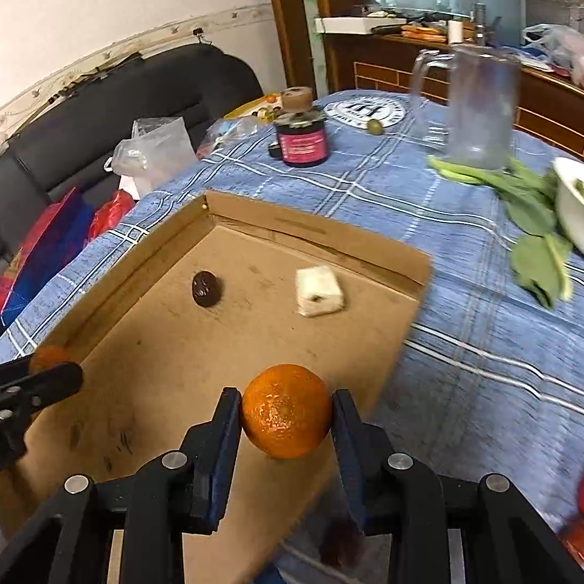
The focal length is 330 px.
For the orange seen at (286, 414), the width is 3 cm.
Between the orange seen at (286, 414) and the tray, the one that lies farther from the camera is the tray.
